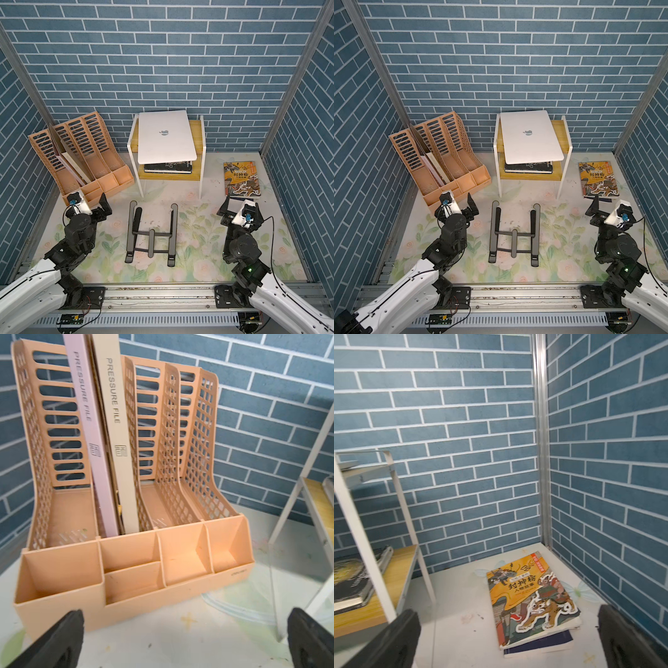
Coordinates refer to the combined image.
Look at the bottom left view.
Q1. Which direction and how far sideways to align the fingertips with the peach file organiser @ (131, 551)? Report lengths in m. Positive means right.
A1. -0.077

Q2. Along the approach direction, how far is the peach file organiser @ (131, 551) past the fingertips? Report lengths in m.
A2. 0.175

